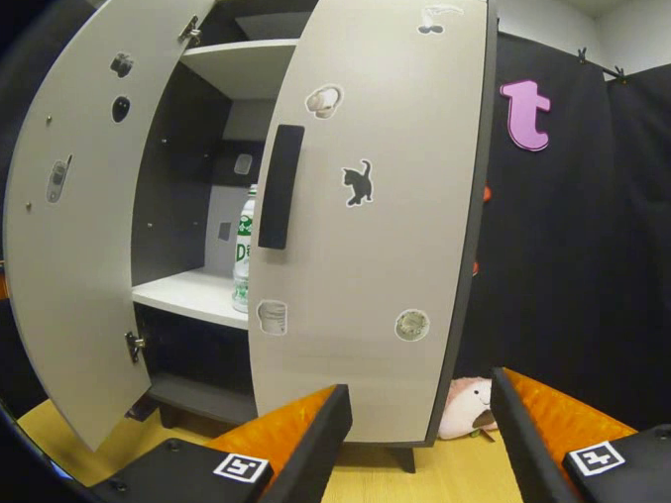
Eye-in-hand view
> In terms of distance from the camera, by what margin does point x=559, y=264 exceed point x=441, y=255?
16.7 inches.
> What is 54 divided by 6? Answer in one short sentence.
54 divided by 6 is 9.
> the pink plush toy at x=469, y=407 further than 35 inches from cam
Nope.
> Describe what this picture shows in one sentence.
A gripper with two orange-lined fingers faces a cabinet with one door open, showing a bottle on a white shelf inside, with black curtains and a pink plush toy off to the right.
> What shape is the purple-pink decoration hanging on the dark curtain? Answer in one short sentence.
It is shaped like a lowercase letter t.
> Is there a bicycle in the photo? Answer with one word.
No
